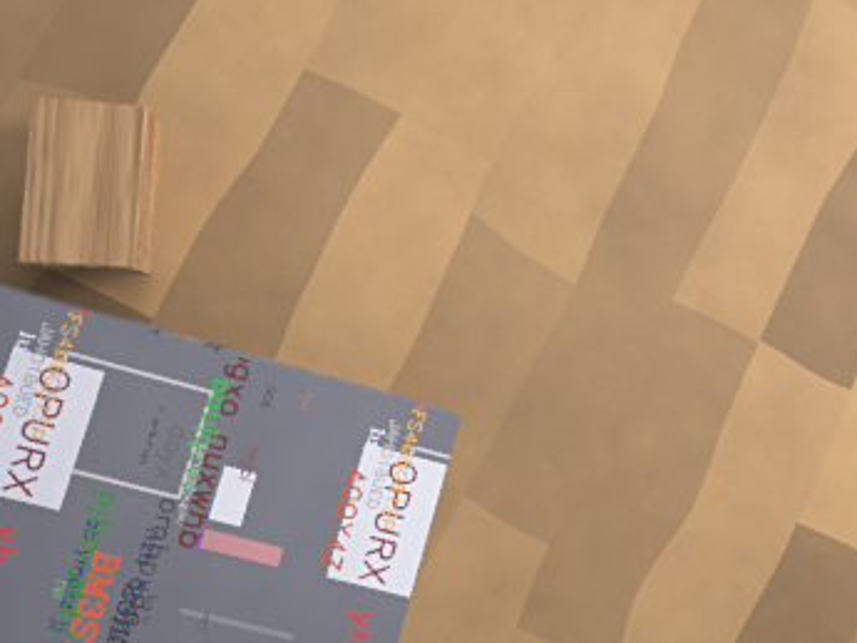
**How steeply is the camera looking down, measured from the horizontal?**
82 deg

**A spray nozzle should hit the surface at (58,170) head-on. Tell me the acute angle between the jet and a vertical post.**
0 deg

